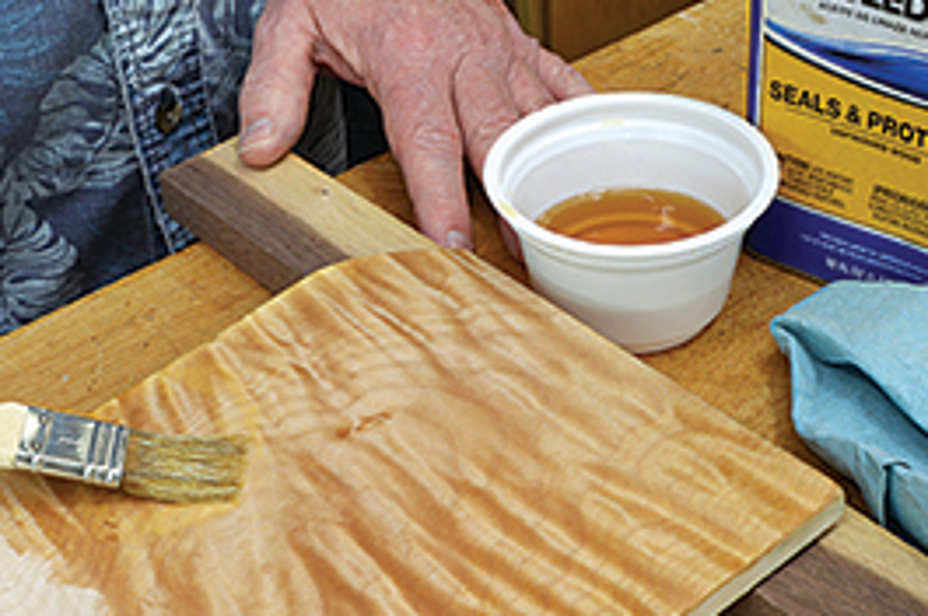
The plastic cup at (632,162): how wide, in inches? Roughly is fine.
4 inches

